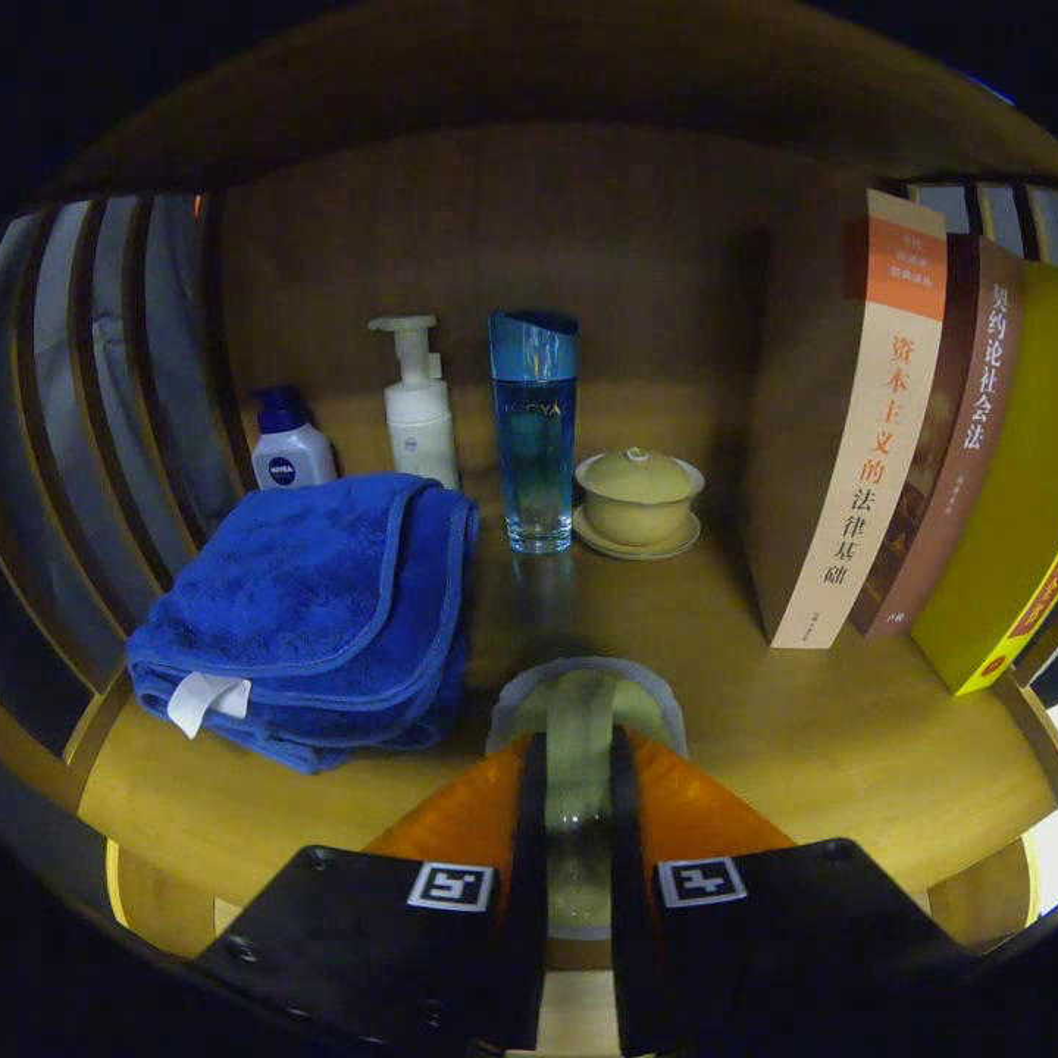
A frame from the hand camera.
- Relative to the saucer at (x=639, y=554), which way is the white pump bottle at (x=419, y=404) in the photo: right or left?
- Left.
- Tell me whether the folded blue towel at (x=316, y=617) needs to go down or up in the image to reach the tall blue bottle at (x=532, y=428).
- Up.
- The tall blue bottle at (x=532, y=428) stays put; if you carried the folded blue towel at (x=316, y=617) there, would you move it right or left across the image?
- Right.
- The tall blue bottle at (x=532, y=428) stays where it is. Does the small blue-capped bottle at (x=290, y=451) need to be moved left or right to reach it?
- Right.
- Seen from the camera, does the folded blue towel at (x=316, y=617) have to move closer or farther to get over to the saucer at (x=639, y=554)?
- Farther.
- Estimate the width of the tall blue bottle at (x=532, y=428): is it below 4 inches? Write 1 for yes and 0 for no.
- 1
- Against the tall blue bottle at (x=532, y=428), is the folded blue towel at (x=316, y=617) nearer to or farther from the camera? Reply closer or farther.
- Closer.
